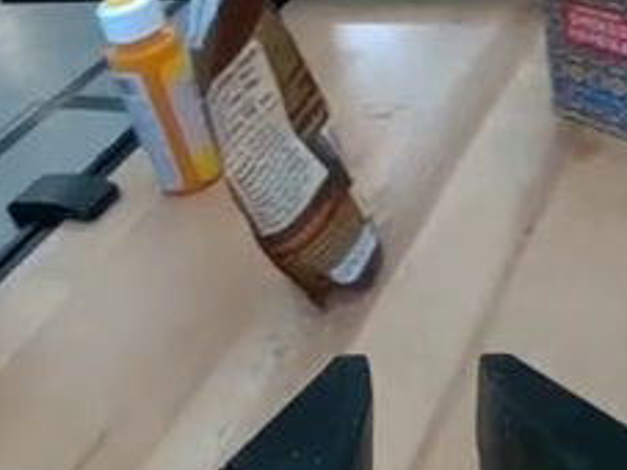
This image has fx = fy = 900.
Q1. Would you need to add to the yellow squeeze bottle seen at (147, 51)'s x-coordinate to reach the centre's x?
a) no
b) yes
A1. b

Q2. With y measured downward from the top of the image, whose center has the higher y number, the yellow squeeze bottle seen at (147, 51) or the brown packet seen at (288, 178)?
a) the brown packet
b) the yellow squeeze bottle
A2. a

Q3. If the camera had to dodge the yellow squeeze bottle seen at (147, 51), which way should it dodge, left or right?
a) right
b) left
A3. a

